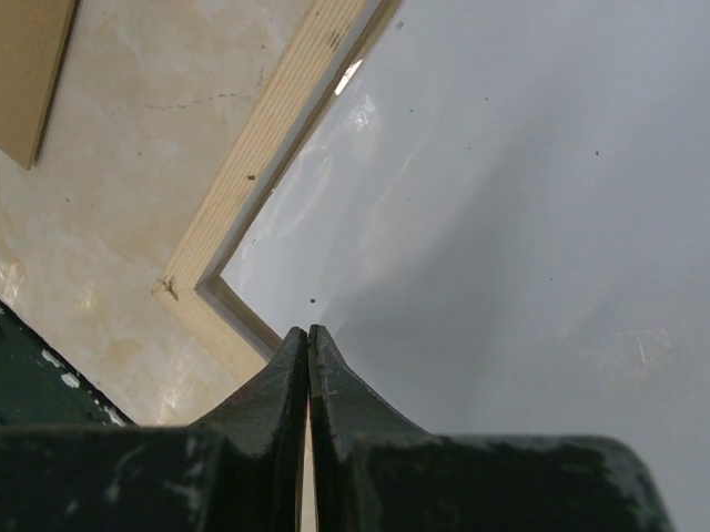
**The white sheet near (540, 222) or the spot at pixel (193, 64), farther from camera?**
the spot at pixel (193, 64)

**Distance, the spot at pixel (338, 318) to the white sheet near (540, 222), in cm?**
approx. 7.4 centimetres

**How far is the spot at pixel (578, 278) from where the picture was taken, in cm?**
approx. 14.4 centimetres

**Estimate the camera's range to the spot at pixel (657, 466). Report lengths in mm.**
approx. 145 millimetres

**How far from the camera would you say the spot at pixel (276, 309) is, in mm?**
approx. 181 millimetres

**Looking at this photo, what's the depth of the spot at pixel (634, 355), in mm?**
approx. 142 millimetres

